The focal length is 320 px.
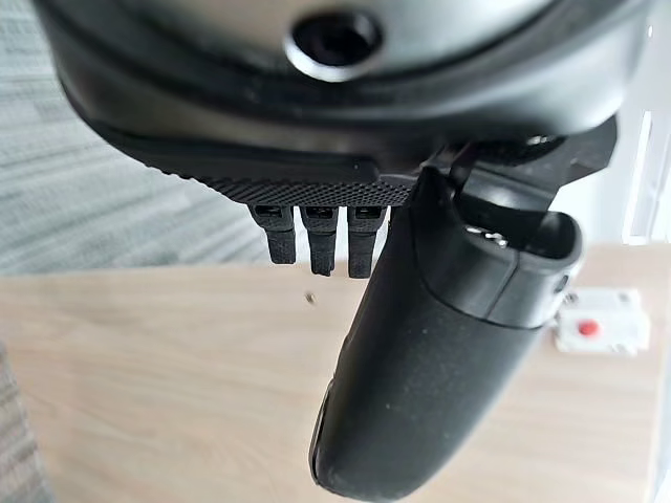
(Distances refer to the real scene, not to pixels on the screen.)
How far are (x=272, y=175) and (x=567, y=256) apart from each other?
2.21 inches

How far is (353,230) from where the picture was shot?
14.7 centimetres

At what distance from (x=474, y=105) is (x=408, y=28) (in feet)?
0.047

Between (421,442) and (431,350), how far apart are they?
0.080 feet

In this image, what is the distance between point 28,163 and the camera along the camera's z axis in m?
0.564

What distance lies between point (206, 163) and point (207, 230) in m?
0.938

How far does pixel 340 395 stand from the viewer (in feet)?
0.235

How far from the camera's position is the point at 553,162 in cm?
5.6

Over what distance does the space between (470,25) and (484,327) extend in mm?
44

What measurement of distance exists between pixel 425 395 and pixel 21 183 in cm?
79.4

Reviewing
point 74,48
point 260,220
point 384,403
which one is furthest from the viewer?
point 260,220

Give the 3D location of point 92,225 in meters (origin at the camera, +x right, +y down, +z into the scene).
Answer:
(-0.531, -0.081, 0.656)

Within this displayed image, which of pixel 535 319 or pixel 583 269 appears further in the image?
pixel 583 269

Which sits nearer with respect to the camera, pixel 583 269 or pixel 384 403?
pixel 384 403

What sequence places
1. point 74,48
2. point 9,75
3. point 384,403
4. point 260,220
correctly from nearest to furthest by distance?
point 74,48, point 384,403, point 260,220, point 9,75

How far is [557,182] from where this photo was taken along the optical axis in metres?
0.057

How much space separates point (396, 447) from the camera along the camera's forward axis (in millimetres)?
69

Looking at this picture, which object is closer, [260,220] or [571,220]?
[571,220]

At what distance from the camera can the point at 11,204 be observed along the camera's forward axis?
0.543m

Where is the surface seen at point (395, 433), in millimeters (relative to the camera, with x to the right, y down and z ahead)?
(10, 35, 67)

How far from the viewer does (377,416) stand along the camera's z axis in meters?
0.066

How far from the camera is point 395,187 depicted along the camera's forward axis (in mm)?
84

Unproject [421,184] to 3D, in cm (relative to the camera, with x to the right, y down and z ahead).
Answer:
(1.4, -1.5, 6.0)
